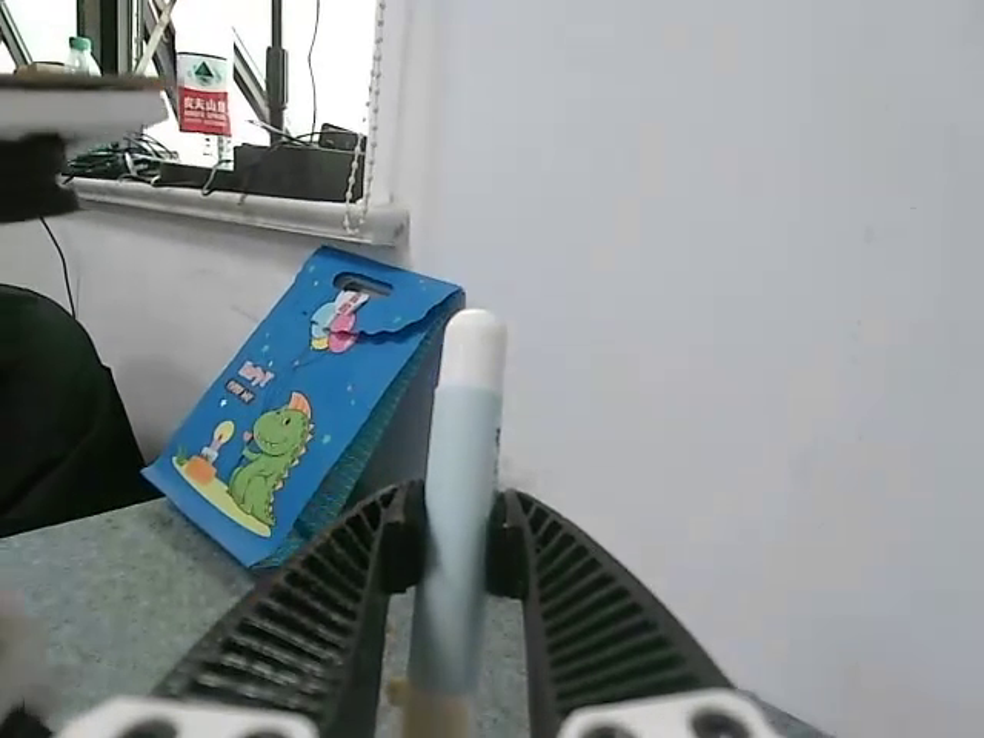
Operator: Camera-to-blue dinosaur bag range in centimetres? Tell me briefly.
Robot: Roughly 55.7 cm.
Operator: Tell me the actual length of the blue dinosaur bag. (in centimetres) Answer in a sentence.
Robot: It's 26.3 cm long.
